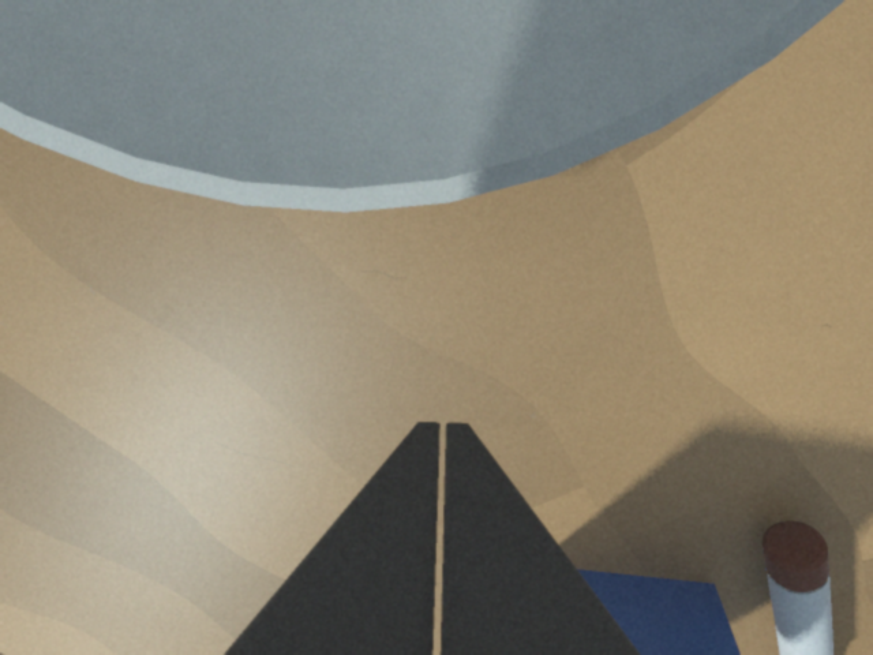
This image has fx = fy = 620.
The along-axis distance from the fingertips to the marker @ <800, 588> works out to 20 mm.
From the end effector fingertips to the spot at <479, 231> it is 34 mm.
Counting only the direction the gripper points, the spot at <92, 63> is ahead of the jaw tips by 8 mm.
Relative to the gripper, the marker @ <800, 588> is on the right.
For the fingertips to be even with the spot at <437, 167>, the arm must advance 6 mm.
